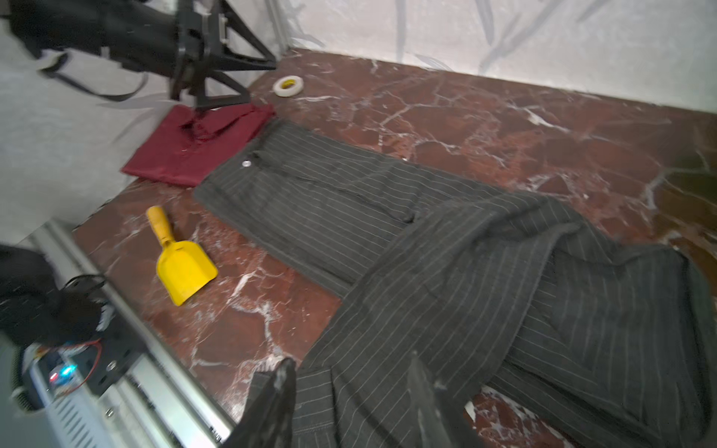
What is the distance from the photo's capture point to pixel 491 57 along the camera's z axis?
0.542 m

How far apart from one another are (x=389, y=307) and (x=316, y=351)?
0.100 metres

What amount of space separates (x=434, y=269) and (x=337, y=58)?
24.41 inches

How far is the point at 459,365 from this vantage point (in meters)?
0.267

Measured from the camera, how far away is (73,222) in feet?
1.810

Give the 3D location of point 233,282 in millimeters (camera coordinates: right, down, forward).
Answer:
(-174, 80, 379)

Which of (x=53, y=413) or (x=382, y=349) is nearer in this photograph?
(x=382, y=349)

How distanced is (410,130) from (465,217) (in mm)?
235

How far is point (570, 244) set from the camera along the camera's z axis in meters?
0.310

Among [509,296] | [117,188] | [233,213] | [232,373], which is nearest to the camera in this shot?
[509,296]

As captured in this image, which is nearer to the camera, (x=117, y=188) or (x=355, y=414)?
(x=355, y=414)

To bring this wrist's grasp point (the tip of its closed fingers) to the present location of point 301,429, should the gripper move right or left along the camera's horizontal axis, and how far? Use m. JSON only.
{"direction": "left", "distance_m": 0.048}

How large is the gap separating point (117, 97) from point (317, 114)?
431 millimetres

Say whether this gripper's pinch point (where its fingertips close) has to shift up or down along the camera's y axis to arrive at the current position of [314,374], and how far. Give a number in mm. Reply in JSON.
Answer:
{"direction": "down", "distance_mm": 109}

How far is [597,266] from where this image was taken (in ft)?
0.975

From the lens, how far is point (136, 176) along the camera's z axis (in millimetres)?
561

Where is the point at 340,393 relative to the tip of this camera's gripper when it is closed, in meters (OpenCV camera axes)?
(-0.009, 0.120, 0.179)

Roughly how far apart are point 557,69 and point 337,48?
1.771 ft

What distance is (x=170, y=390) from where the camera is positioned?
313 mm

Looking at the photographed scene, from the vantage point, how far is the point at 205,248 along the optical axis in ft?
1.380

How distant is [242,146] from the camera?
50.6 cm

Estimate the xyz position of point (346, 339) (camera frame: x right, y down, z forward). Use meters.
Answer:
(-0.004, 0.128, 0.303)

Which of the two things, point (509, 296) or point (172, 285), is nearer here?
point (509, 296)

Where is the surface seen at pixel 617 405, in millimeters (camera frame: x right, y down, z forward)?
(241, 151, 225)

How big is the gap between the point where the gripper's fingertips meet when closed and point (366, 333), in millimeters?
219

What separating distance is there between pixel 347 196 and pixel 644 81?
0.560 m

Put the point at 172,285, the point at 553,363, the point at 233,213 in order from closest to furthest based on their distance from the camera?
the point at 553,363
the point at 172,285
the point at 233,213
